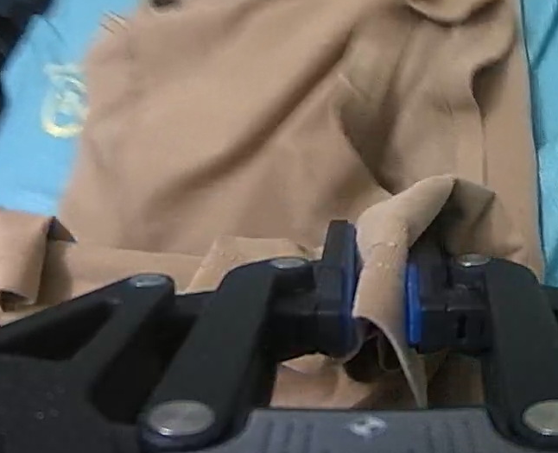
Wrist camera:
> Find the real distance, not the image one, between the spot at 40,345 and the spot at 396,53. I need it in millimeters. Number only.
218
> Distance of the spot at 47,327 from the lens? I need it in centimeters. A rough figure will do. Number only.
8
